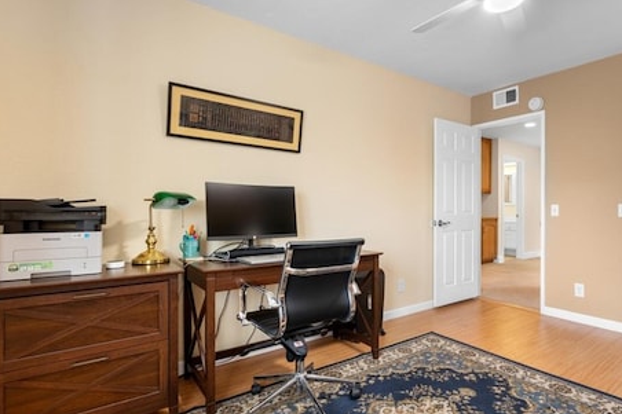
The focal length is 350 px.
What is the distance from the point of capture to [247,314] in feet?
7.23

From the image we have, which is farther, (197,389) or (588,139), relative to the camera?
(588,139)

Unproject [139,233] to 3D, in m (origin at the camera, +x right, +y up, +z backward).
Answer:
(-1.02, -0.16, -2.35)

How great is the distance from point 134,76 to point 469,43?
248cm

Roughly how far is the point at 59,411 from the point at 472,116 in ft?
14.2

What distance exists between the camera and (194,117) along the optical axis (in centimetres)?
249

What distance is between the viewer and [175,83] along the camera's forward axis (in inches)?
96.0

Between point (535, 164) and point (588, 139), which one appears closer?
point (588, 139)

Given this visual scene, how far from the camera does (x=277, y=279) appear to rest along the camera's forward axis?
220cm

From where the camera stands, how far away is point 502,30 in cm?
251

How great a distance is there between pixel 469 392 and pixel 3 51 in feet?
10.2

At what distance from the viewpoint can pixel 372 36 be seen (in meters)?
2.77

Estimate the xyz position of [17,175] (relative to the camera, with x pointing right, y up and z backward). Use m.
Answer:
(-1.50, 0.17, -2.09)

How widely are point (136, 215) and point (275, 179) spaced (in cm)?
96

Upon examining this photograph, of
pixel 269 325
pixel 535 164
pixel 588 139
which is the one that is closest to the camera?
pixel 269 325

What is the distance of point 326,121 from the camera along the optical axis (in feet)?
10.0

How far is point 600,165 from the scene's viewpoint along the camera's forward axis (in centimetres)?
287

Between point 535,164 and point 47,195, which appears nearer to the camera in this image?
point 47,195

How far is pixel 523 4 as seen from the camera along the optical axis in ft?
7.06

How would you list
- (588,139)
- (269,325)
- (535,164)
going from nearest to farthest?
(269,325), (588,139), (535,164)

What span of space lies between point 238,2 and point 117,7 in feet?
2.32

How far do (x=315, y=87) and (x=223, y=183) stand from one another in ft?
3.93

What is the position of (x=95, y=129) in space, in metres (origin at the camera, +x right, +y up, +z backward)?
(-1.22, 0.45, -2.25)
